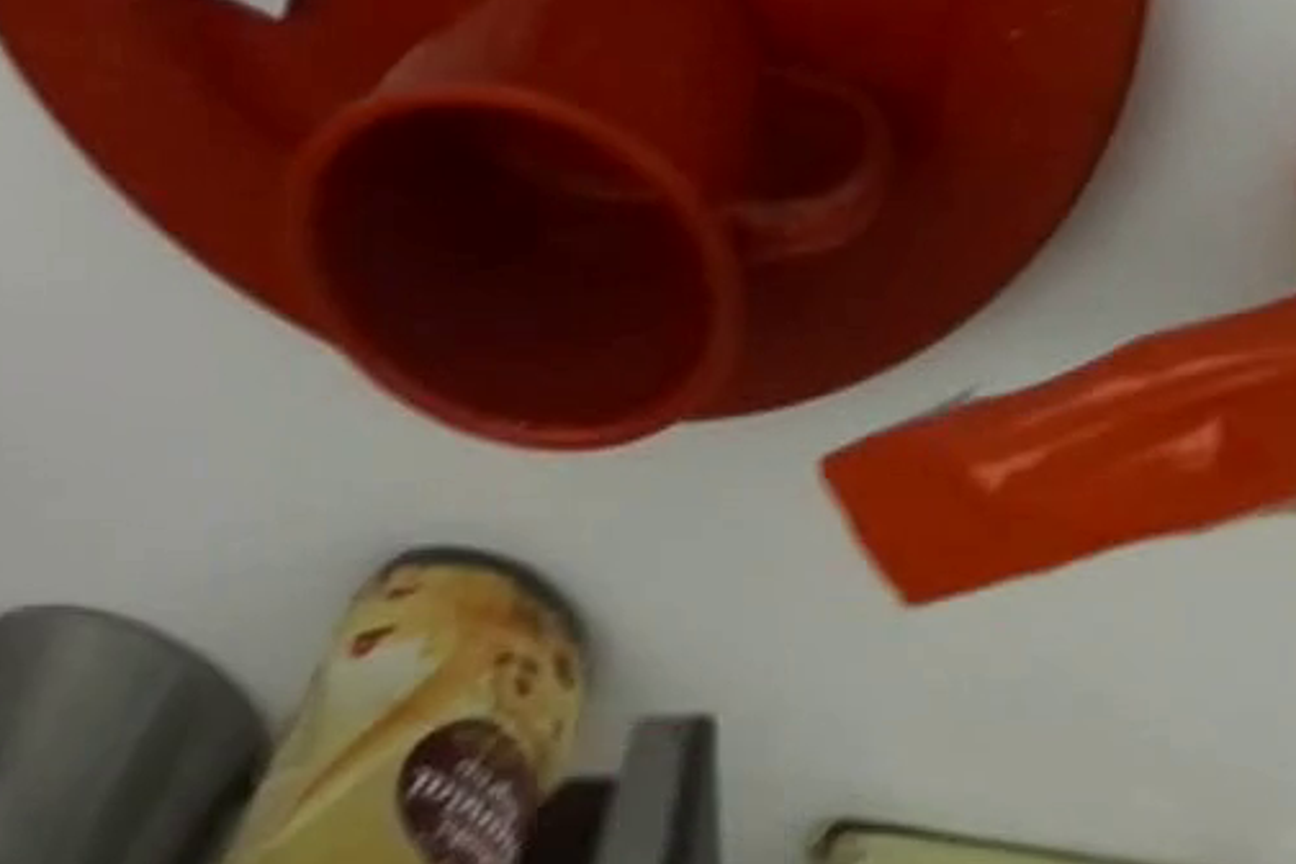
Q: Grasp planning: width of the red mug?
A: 0.112 metres.
